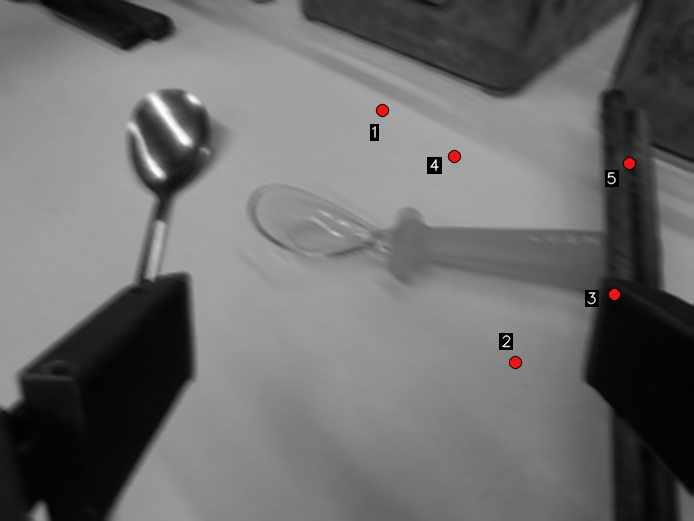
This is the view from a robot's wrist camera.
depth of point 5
14.8 cm
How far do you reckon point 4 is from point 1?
4.6 cm
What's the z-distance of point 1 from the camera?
21.9 cm
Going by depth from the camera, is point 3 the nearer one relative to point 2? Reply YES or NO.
YES
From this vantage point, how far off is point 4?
19.4 cm
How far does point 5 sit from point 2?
7.2 cm
